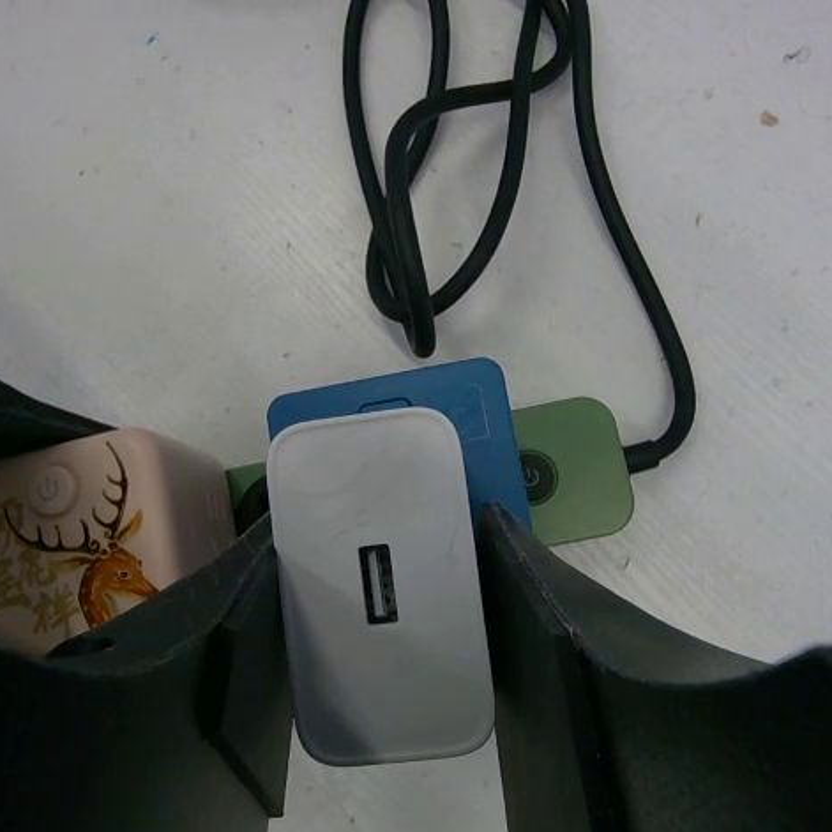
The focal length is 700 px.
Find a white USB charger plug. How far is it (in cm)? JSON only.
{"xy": [377, 603], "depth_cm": 11.2}
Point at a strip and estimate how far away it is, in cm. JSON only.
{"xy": [571, 467], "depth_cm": 21.9}
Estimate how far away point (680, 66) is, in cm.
26.2
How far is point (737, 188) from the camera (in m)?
0.255
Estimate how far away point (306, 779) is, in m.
0.249
